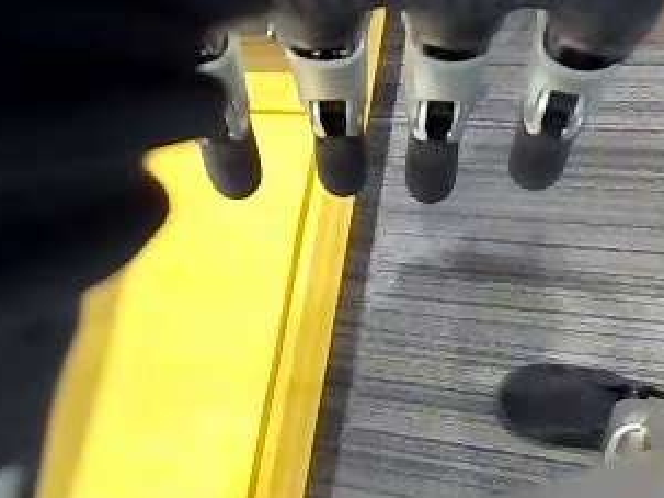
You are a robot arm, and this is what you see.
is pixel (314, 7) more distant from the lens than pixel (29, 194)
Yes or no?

yes

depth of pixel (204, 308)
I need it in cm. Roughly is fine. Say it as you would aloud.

forty-four centimetres

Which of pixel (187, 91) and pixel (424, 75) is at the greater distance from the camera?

pixel (424, 75)

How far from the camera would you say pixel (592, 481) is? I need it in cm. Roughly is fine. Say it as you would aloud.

twenty-four centimetres

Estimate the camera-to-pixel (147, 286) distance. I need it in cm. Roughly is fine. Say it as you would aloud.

forty-six centimetres

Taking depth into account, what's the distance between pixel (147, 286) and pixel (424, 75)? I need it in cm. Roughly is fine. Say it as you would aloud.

thirty-two centimetres

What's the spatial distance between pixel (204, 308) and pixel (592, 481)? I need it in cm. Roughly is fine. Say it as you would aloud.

twenty-seven centimetres

